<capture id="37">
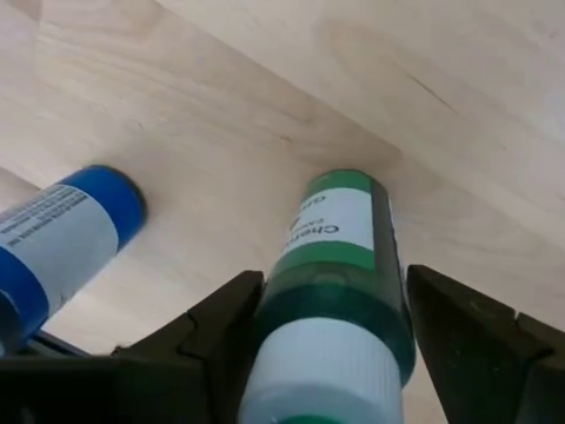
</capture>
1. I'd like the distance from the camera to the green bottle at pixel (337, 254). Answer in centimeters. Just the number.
8.5
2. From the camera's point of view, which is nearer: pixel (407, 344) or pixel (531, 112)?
pixel (407, 344)
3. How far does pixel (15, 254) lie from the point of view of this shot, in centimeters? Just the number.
11.2
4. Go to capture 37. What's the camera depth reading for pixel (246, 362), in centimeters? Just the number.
8.1
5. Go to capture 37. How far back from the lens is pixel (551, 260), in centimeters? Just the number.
14.0
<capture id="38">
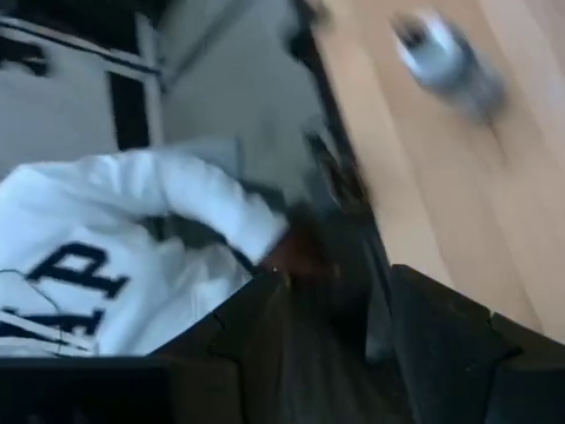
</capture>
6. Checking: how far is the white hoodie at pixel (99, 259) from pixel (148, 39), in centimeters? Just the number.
240.4
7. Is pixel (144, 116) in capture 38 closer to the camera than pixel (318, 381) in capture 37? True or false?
False
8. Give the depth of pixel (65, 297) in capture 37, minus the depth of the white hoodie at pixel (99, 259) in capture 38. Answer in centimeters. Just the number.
-43.2
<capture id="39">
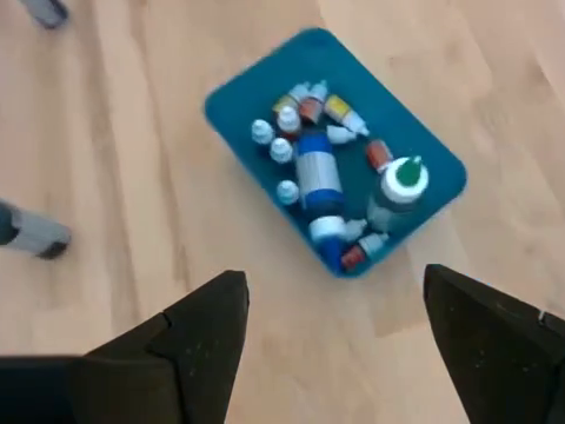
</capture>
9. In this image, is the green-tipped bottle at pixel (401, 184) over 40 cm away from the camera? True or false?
False
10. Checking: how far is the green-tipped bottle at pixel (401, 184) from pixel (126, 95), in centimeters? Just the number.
29.7
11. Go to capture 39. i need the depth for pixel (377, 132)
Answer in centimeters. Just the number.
33.3
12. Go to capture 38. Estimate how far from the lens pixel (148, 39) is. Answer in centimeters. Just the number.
254.3
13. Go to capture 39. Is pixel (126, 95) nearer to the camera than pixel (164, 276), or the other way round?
pixel (164, 276)
